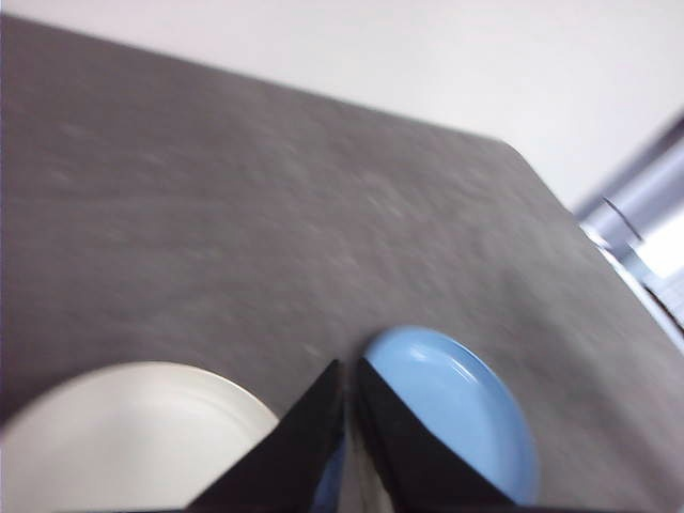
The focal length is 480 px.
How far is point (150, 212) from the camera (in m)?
0.466
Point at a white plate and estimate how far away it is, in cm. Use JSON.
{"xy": [129, 435], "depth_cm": 33.1}
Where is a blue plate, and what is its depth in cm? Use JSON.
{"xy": [442, 382], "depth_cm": 51.4}
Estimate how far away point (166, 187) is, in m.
0.498
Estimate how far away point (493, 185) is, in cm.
94.6
